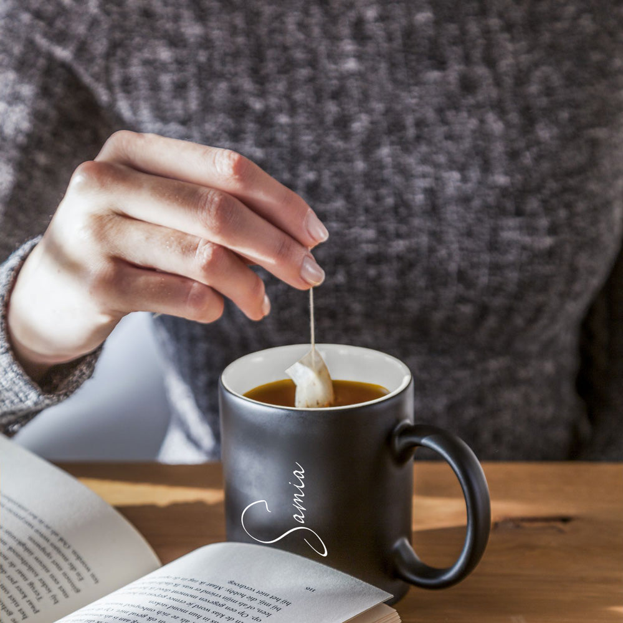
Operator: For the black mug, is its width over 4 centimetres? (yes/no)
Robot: yes
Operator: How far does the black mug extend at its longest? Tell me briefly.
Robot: Roughly 12.9 centimetres.
